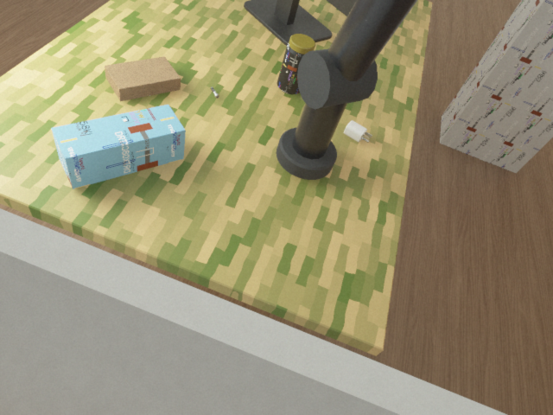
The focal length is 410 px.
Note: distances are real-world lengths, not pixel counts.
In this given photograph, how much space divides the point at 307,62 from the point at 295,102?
27.6 cm

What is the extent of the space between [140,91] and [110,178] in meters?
0.219

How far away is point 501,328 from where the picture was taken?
1446mm

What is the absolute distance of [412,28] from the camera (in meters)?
1.287

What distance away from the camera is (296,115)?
2.947 ft

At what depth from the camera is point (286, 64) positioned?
0.885 meters

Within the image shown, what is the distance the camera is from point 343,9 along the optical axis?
3.201 feet

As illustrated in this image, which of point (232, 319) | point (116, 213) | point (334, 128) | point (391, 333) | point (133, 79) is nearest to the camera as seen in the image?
point (232, 319)

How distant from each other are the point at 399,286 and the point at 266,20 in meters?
0.973

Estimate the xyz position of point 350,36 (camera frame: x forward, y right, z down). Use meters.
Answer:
(0.575, 0.103, -0.238)

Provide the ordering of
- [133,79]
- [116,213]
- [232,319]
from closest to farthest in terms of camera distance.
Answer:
[232,319], [116,213], [133,79]

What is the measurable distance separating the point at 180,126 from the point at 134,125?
0.073 metres

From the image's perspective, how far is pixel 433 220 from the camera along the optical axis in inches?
66.57

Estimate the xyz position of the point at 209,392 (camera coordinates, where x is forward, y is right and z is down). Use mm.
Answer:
(260, -42, 117)

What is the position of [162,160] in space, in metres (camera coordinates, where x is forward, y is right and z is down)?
(0.719, -0.200, -0.082)

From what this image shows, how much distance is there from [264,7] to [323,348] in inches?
44.29

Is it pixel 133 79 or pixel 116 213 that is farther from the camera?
pixel 133 79

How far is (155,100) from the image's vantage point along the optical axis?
82.5cm

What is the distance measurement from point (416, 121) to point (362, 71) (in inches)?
63.14

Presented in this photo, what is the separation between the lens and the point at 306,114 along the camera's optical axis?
2.345 ft

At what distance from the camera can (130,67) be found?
0.822 m

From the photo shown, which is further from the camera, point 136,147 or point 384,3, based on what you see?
point 136,147
